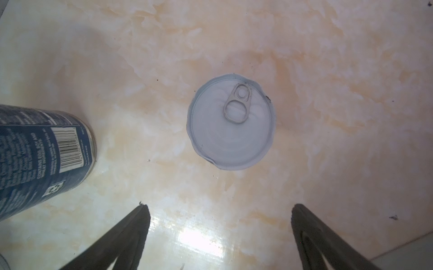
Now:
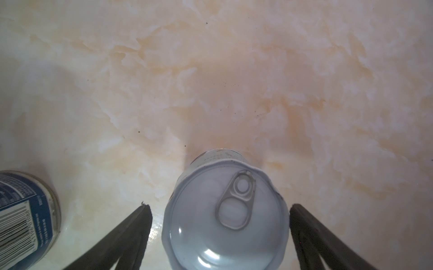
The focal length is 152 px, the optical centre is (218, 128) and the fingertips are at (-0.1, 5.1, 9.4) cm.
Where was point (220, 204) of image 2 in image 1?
[227, 105]
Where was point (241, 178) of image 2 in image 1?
[241, 87]
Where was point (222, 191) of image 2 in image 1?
[228, 96]
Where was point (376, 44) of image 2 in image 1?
[345, 9]
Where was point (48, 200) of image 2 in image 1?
[87, 133]
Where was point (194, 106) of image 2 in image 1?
[201, 59]
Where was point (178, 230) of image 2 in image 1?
[198, 125]
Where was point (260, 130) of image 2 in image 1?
[254, 78]
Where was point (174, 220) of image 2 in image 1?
[194, 118]
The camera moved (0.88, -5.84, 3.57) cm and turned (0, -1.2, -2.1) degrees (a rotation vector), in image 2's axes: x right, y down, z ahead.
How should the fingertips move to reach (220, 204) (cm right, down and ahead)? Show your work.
In image 1: (227, 105)
Lens distortion: small
Corrected for the turn = (227, 105) rotated by (0, 1.2, 2.1) degrees = (231, 105)
Disparity in y = 105 − 204 = -99 px
Pixels from centre = 105 − 128 = -23 px
Depth = (focal length × move down − pixels from centre × move ahead) ÷ disparity = (152 × (-5.84) − (-23) × 3.57) ÷ (-99) = (-887.68 − (-82.11)) ÷ (-99) = -805.57 ÷ (-99) = 8.1 cm
Right of the camera ≈ 0.1 cm
Down from the camera ≈ 3.8 cm
Offset = (right, down, depth) − fingertips = (0.1, 3.8, 8.1) − (-0.1, 5.1, 9.4) = (0.2, -1.3, -1.3) cm
If I closed now, would that point be between the fingertips? maybe
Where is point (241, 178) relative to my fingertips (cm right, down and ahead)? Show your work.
In image 1: (241, 87)
Lens distortion: small
Corrected for the turn = (241, 87) rotated by (0, 1.2, 2.1) degrees = (246, 88)
Disparity in y = 88 − 178 = -90 px
Pixels from centre = 88 − 128 = -40 px
Depth = (focal length × move down − pixels from centre × move ahead) ÷ disparity = (152 × (-5.84) − (-40) × 3.57) ÷ (-90) = (-887.68 − (-142.8)) ÷ (-90) = -744.88 ÷ (-90) = 8.3 cm
Right of the camera ≈ 1.3 cm
Down from the camera ≈ 2.5 cm
Offset = (right, down, depth) − fingertips = (1.3, 2.5, 8.3) − (-0.1, 5.1, 9.4) = (1.4, -2.6, -1.1) cm
If I closed now, would that point be between the fingertips? no
